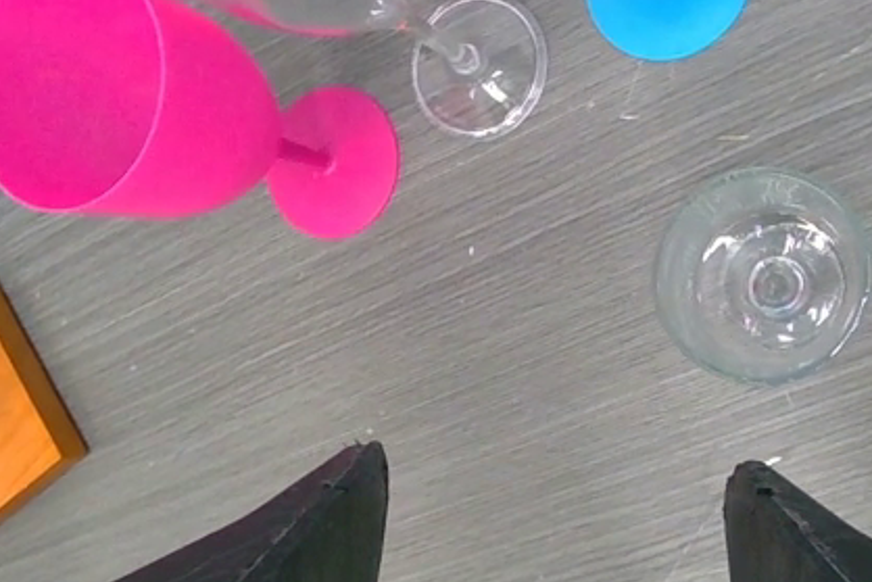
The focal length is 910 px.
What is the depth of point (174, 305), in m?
0.479
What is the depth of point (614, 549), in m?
0.413
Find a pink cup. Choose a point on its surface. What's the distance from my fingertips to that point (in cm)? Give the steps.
Where the fingertips would meet: at (549, 468), depth ≈ 14.9 cm
Pink cup: at (124, 113), depth ≈ 33.9 cm
Ahead = object depth − fingertip depth = 33.9 − 14.9 = 19.0 cm
Right of the fingertips ≈ -16.5 cm
Down from the fingertips ≈ -11.2 cm
Distance = √(ahead² + right² + down²) = √(19.0² + (-16.5)² + (-11.2)²) = 27.5 cm
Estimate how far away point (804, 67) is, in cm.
37.8
